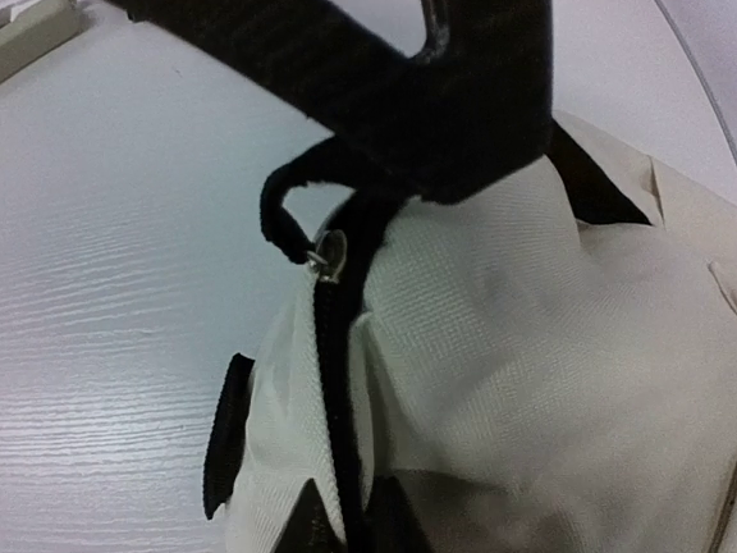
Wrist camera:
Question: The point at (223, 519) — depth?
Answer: Estimated at 7.0 in.

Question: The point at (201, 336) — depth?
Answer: Estimated at 7.7 in.

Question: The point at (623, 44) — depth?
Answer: Estimated at 12.5 in.

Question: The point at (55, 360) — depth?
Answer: Estimated at 6.9 in.

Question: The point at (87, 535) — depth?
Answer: Estimated at 6.3 in.

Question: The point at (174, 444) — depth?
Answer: Estimated at 7.1 in.

